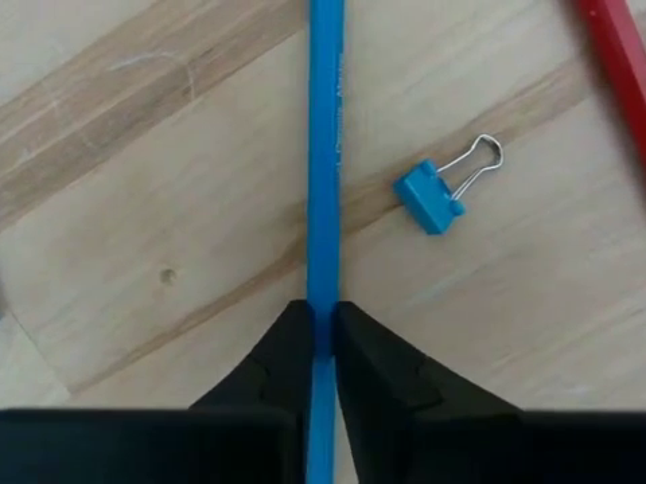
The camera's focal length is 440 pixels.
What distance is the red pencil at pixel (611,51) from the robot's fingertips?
9cm

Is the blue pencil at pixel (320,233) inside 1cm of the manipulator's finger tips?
no

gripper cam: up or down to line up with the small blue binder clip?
up

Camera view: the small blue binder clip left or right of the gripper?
right

